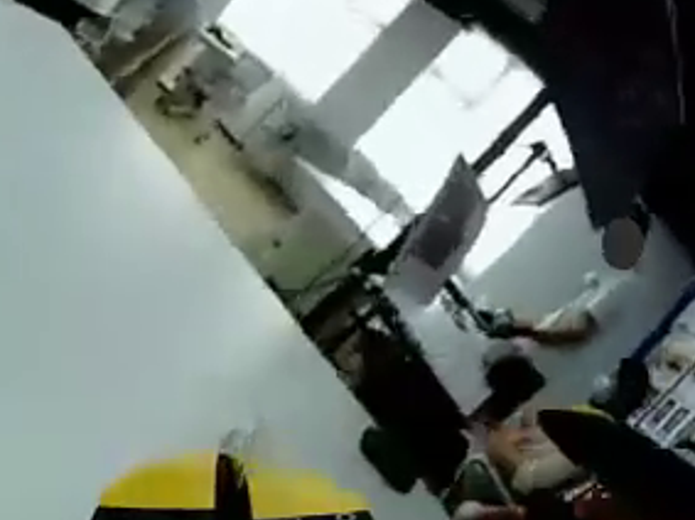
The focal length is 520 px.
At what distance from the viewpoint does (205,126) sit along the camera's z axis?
14.889ft

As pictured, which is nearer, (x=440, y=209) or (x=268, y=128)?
(x=440, y=209)

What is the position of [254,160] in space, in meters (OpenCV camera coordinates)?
(-0.882, -0.950, 4.845)

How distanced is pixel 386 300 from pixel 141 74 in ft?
10.808

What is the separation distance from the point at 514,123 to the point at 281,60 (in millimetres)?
4490

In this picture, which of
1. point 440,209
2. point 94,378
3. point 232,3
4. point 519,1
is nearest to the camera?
point 94,378

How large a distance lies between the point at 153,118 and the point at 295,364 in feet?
12.296

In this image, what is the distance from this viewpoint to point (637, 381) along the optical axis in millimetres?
1772

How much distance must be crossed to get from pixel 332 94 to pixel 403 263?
14.329ft

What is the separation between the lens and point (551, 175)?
180.9 cm

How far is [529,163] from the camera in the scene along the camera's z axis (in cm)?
182.8

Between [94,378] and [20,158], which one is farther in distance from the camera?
[20,158]

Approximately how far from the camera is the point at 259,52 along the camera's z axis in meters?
4.991

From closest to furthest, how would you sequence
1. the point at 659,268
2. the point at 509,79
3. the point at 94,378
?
1. the point at 94,378
2. the point at 659,268
3. the point at 509,79

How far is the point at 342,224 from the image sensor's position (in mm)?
2166

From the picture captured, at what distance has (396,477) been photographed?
2.033 feet

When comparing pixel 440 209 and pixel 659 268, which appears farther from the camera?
pixel 659 268

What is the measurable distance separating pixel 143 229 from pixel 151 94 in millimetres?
4274

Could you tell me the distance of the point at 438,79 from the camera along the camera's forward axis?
4.760 m

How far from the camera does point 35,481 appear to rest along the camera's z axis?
0.234m

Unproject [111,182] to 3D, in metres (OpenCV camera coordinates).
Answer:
(-0.292, -0.095, 0.595)

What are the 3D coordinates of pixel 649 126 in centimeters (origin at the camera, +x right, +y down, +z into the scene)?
(65.1, -25.3, 93.4)

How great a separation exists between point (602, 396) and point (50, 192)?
2.008m
